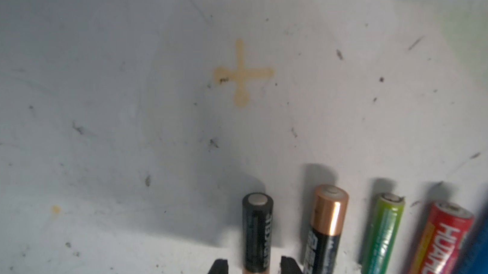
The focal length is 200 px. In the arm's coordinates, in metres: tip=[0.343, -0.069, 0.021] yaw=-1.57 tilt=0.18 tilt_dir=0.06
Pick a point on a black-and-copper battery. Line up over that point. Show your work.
Black-and-copper battery: at (256, 244)
Going straight down, the gripper lands at: (254, 258)
Gap right in the image ≈ 0.001 m
Gap up in the image ≈ 0.011 m
Image right, in the arm's axes = (cos(yaw), sin(yaw)) = (cos(-1.57), sin(-1.57)) = (0.001, -1.000)
Image up, in the arm's axes = (-sin(yaw), cos(yaw)) = (1.000, 0.001)
Move = gap right × image right + gap up × image up = 0.001 × (0.001, -1.000) + 0.011 × (1.000, 0.001) = (0.011, -0.001) m
New position = tip + move = (0.343, -0.069) + (0.011, -0.001) = (0.354, -0.070) m
Distance to move = √(0.011² + (-0.001)²) = 0.011 m
Lined up already (within 0.02 m)? 0.011 < 0.02, so yes
